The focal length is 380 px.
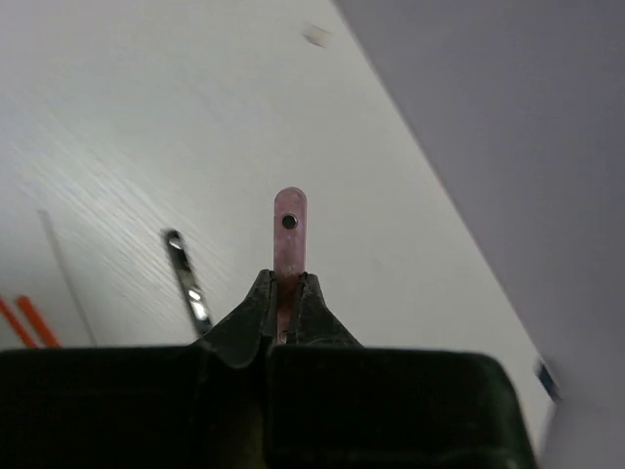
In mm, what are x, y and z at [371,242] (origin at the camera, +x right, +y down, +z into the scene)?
(75, 5, 435)

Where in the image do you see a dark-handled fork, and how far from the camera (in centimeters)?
(187,281), 31.6 centimeters

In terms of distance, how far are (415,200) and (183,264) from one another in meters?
0.296

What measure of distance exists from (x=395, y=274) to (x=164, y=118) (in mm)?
301

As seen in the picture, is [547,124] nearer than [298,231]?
No

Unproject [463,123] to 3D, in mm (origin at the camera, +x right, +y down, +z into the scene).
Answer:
(187, -136, 451)

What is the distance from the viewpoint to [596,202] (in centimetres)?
42.5

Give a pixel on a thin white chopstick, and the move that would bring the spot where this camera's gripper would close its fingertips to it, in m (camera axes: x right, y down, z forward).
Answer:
[61,268], offset (-0.165, 0.004, 0.116)

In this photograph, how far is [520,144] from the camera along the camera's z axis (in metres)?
0.426

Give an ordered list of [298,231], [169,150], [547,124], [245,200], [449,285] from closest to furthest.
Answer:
[298,231]
[169,150]
[245,200]
[547,124]
[449,285]

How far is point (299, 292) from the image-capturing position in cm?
11.8

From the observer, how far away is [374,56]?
43.5 centimetres

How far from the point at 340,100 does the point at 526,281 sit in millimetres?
417

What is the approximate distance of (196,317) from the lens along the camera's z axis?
12.65 inches

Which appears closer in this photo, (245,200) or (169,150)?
(169,150)

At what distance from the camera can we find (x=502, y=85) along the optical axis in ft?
1.279

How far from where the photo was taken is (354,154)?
0.418m

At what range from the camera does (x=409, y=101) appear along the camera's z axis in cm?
46.9

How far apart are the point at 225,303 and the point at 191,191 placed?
0.100m
